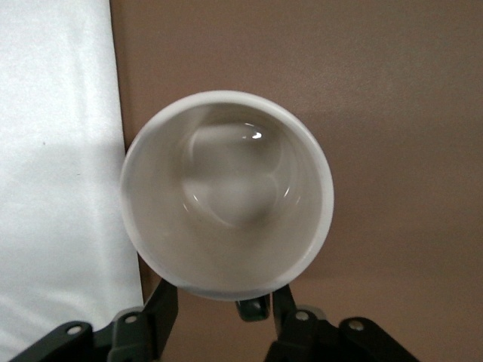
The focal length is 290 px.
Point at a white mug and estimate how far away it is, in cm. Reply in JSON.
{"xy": [227, 188], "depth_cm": 20.4}
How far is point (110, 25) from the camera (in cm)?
19.7
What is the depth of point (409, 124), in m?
0.196
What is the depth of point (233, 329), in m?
0.237
